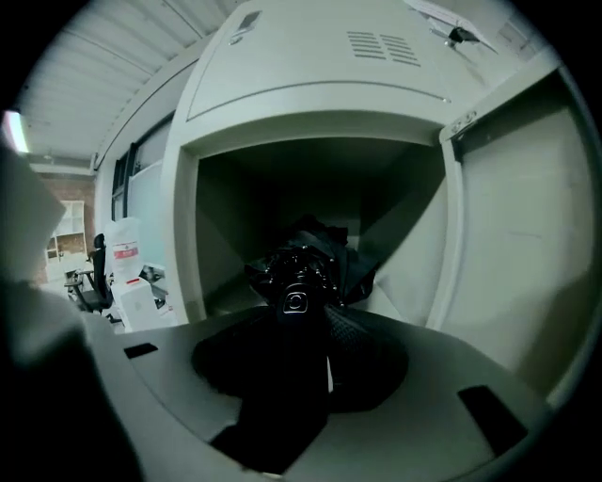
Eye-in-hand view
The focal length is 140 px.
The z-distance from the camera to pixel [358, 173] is 30cm.
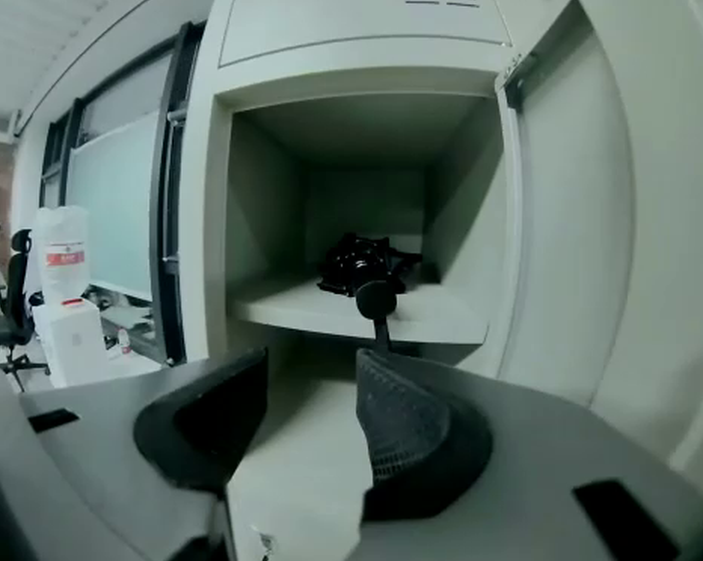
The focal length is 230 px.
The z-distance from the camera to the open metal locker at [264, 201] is 33cm.
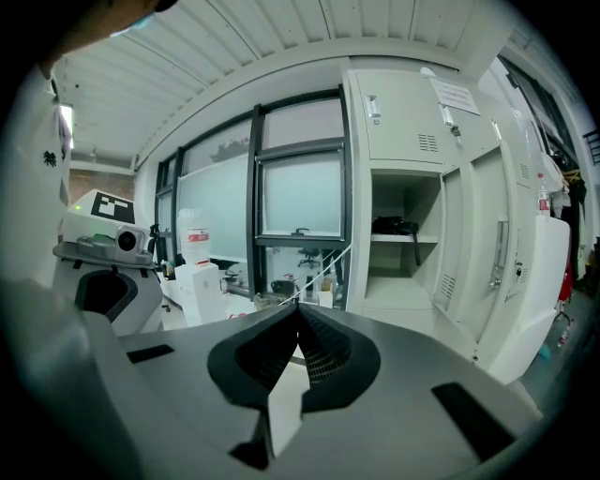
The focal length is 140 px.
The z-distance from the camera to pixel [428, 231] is 45cm.
